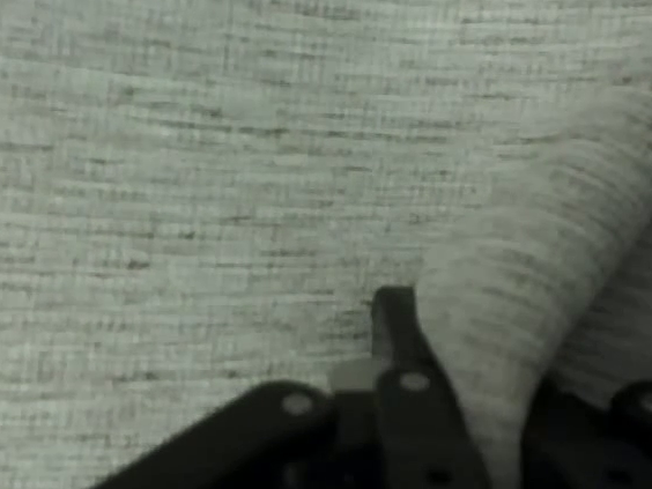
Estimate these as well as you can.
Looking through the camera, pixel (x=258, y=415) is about 12 centimeters away.
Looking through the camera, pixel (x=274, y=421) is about 12 centimeters away.
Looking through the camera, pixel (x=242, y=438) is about 11 centimeters away.
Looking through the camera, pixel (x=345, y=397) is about 13 centimeters away.
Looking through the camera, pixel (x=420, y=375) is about 13 centimeters away.
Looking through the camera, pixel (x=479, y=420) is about 12 centimeters away.
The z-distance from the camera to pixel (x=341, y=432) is 12 centimeters.
